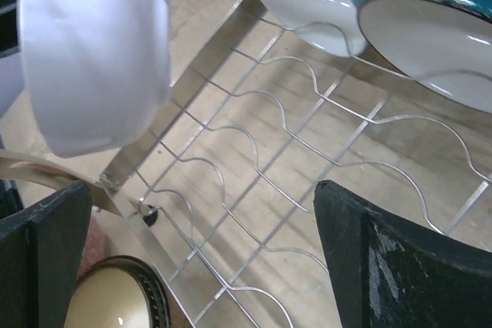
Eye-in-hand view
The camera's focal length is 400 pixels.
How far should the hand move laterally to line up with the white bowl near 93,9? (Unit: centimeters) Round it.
About 4 cm to the left, I think.
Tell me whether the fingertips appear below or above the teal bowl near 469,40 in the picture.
The fingertips appear below the teal bowl near 469,40 in the picture.
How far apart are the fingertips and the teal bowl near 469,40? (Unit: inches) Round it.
7 in in a straight line.
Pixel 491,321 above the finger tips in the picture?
No.
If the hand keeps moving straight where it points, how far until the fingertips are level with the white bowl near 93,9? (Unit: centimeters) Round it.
Roughly 6 cm.
